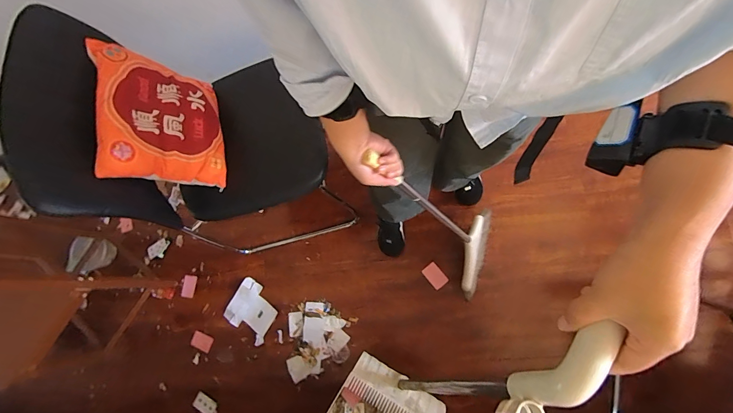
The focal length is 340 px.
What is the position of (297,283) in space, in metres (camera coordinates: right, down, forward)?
(-0.252, 0.283, 1.242)

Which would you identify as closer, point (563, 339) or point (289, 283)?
point (563, 339)

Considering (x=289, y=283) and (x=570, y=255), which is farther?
(x=289, y=283)

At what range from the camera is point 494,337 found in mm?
1091

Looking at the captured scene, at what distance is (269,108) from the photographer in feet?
3.187

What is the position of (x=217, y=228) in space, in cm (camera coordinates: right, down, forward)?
(-60.2, 9.0, 136.8)

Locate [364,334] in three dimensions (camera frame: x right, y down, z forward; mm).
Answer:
(-6, 442, 1165)

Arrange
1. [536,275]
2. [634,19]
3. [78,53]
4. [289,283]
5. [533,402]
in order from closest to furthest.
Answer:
[634,19] → [533,402] → [78,53] → [536,275] → [289,283]

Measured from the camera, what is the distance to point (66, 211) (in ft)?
2.048

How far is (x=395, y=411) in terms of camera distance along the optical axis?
87.6cm

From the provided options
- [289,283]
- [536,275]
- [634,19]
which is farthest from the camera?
[289,283]

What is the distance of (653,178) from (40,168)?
966 mm

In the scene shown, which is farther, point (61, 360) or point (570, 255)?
point (61, 360)

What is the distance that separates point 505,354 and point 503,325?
86mm

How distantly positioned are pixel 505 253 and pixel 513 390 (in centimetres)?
86.5

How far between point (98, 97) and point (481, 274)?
114.3 cm

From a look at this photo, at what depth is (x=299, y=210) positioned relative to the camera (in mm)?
1335

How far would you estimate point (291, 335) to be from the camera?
47.55 inches

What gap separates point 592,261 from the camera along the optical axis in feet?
3.407

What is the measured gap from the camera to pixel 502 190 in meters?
1.167

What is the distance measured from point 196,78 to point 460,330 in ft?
3.616

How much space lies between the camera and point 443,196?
1.198 m

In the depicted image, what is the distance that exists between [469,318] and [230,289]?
881mm
